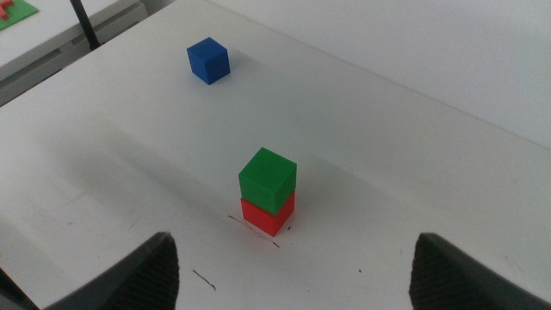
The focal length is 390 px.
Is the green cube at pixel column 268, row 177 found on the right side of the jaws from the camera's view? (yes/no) No
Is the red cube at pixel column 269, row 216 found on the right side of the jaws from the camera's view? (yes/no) No
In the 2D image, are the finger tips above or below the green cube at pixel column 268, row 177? Below
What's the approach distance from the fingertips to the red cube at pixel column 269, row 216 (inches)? Approx. 12.6 inches
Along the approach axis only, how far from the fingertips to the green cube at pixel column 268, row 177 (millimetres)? Approx. 300 millimetres
